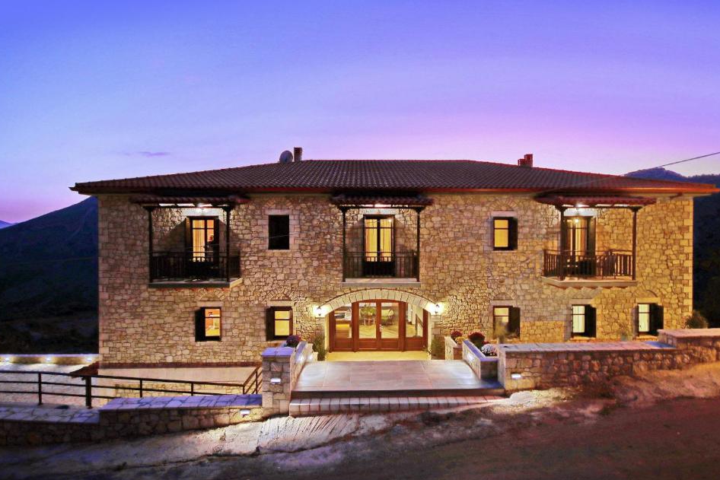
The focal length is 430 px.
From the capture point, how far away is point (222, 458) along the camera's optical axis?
25.6 feet

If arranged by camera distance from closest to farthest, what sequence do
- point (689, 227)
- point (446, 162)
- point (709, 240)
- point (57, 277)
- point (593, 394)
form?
1. point (593, 394)
2. point (689, 227)
3. point (446, 162)
4. point (709, 240)
5. point (57, 277)

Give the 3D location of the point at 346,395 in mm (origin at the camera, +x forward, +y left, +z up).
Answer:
(9753, 298, -3502)

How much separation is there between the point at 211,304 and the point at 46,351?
46.4 ft

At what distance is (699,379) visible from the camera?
30.0 feet

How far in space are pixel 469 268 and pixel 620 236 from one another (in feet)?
16.8

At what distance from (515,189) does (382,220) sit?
4.33 m

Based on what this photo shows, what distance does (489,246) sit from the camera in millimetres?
13841

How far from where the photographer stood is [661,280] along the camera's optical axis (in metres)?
13.9

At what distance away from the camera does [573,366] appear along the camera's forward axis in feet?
31.5

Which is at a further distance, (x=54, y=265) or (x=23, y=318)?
(x=54, y=265)

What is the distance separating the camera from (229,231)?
13376 millimetres

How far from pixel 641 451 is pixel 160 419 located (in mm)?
9129

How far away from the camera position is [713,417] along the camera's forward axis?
777 centimetres

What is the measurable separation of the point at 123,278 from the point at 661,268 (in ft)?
56.8

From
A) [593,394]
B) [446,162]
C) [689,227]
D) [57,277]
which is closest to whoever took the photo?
[593,394]

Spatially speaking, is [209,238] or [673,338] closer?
[673,338]

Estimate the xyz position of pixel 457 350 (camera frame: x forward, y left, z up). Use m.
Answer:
(12.39, -2.81, -3.19)

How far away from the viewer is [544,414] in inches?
330

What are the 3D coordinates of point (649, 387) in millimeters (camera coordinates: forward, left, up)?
(9014, -6157, -3138)

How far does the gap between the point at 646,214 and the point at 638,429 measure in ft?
28.8

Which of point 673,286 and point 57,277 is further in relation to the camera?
point 57,277

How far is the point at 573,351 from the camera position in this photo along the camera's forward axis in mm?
9629
